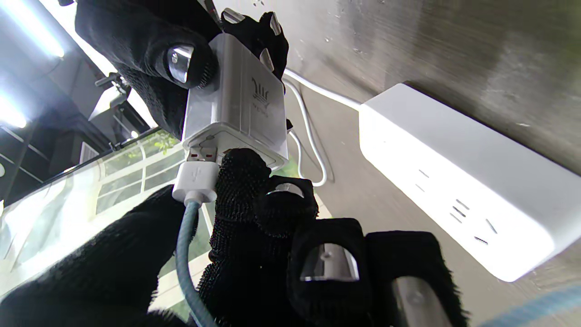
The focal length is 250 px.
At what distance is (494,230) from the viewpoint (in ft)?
0.342

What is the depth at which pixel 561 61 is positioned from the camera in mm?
82

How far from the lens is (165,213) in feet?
0.269

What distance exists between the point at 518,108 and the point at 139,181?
90.8 cm

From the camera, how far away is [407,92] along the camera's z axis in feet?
0.491

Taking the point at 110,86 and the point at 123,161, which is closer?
the point at 123,161

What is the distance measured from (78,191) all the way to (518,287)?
3.568ft

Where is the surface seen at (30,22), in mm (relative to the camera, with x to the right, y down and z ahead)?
(-2380, -1426, 2272)

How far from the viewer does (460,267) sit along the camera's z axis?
19.0cm

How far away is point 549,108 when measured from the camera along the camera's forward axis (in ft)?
0.301

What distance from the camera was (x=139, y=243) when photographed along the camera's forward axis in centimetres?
6.9

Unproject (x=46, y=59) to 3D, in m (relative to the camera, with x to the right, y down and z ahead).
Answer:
(-2.315, -1.114, 2.372)

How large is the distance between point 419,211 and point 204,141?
0.607ft

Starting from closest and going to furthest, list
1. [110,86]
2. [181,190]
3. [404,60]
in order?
[181,190], [404,60], [110,86]

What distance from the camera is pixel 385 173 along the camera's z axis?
0.545ft

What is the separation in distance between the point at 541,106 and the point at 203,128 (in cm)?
13.8

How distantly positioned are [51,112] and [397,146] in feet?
10.893

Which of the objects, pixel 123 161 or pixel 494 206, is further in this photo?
pixel 123 161

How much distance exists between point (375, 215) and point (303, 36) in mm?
226

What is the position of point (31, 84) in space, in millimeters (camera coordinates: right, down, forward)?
(-2378, -844, 2294)

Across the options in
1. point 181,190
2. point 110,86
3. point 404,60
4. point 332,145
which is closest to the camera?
point 181,190

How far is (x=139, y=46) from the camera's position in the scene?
118mm

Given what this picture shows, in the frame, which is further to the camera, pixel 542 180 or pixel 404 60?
pixel 404 60
